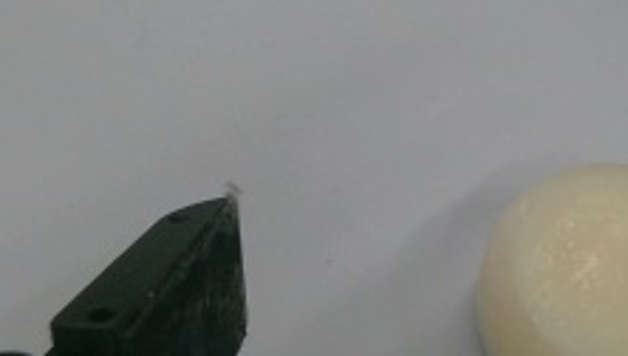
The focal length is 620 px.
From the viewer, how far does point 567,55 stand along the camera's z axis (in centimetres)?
21.9

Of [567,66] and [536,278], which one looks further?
[567,66]

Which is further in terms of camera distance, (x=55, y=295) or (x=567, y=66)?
(x=567, y=66)

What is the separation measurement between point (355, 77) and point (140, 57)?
0.250 feet

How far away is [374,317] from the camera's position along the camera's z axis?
0.17 metres

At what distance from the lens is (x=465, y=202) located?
0.18m

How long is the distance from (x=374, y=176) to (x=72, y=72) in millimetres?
113

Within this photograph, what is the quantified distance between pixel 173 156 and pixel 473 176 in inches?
3.74

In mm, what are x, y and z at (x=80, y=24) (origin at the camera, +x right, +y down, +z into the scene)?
(-84, -56, 240)

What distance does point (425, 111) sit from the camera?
0.21 metres

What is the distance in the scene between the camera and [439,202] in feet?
0.61

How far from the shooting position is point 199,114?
212mm

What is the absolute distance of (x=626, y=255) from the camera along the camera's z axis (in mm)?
132

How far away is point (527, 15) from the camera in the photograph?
0.761 ft

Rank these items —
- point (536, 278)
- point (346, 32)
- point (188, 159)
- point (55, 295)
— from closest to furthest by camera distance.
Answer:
point (536, 278) < point (55, 295) < point (188, 159) < point (346, 32)

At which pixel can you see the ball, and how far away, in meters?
[598, 295], 0.128 meters

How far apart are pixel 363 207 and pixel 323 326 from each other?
0.04m

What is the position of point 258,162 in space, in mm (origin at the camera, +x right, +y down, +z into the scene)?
(-17, -5, 199)
